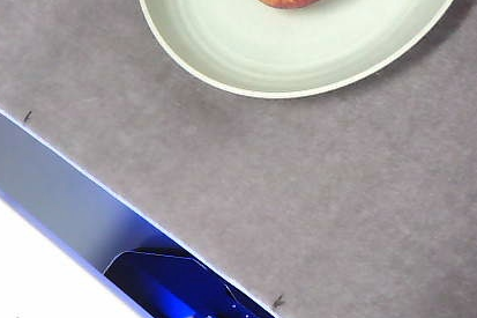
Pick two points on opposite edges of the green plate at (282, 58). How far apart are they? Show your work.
Physical span ≈ 16.0 cm
Edges: (151, 30), (429, 30)
Apparent span = 429 - 151 = 278 px
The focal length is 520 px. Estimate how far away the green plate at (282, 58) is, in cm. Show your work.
Distance = focal length · physical span / apparent span = 520 · 16.0 / 278 = 29.9 cm
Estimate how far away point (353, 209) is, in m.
0.30
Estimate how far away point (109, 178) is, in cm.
34.6
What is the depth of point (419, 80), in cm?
30.0
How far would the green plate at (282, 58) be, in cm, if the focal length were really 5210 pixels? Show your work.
Distance = focal length · physical span / apparent span = 5210 · 16.0 / 278 = 299.9 cm
